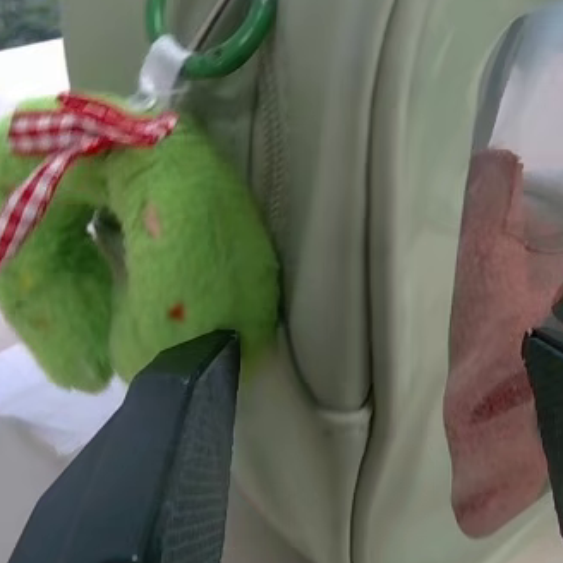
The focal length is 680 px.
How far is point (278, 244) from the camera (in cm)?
10.3
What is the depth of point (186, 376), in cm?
9.0
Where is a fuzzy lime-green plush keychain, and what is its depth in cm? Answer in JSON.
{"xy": [193, 270], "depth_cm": 9.9}
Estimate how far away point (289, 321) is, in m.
0.105
